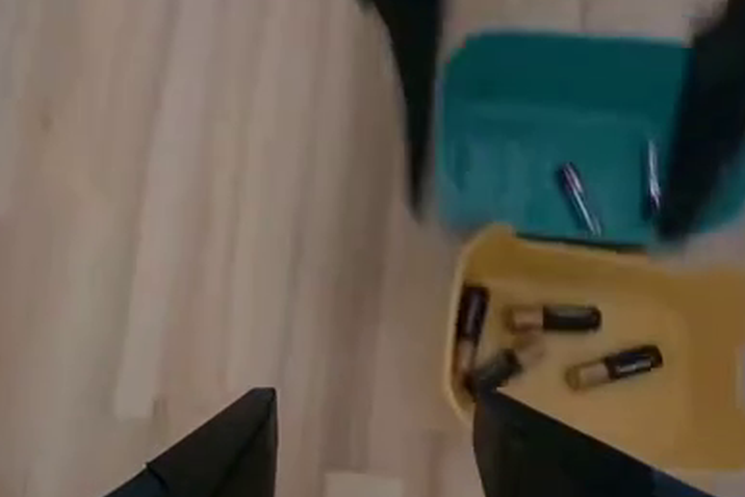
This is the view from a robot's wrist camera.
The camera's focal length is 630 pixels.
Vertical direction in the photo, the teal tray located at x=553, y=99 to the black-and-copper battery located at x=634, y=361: down.
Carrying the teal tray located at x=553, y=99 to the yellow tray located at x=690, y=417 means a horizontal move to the right in the frame.
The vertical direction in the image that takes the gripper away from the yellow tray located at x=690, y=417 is up.
